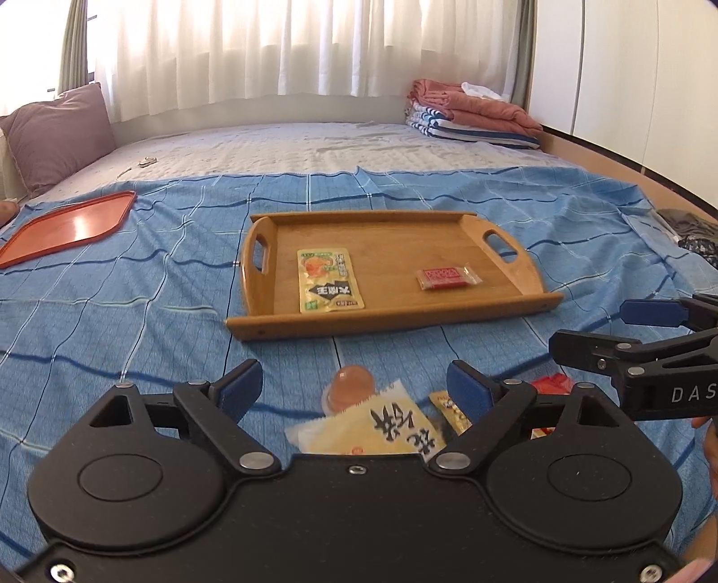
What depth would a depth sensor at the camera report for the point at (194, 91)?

1.253 metres

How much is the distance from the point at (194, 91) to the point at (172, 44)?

0.287 metres

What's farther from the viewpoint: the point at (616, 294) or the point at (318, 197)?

the point at (318, 197)

